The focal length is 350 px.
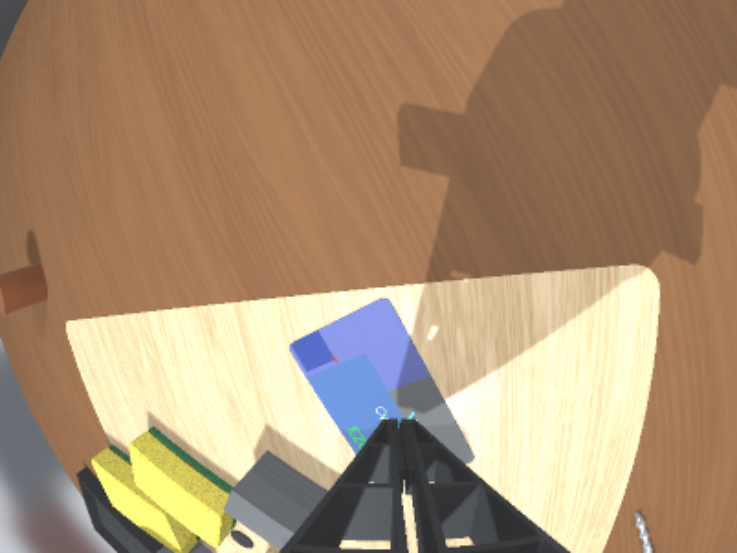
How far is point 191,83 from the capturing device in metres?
0.145

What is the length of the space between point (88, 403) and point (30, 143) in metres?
0.265

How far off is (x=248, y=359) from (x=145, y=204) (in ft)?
0.347

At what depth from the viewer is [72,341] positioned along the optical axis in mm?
237

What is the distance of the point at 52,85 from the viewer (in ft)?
0.628

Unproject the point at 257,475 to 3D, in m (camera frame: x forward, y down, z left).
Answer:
(0.159, 0.103, 0.059)

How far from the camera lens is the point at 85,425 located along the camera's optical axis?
274mm

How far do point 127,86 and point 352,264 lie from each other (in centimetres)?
18.3

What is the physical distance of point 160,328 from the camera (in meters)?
0.185

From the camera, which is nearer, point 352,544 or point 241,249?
point 241,249

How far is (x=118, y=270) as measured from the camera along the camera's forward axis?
18.9cm

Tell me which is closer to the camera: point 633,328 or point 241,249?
point 633,328

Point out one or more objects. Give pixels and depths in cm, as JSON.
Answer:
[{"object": "block", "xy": [274, 498], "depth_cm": 15.0}, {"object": "cylinder", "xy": [21, 288], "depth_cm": 21.0}, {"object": "card", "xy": [374, 378], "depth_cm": 14.5}, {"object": "sponge", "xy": [182, 486], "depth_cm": 18.1}, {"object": "tray", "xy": [105, 531], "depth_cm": 37.4}]

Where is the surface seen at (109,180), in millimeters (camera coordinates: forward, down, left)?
(178, -64, 165)

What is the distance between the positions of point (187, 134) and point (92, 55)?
147 mm

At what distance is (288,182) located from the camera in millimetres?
140

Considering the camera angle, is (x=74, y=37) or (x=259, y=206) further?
(x=74, y=37)

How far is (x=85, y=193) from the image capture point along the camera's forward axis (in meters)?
0.190
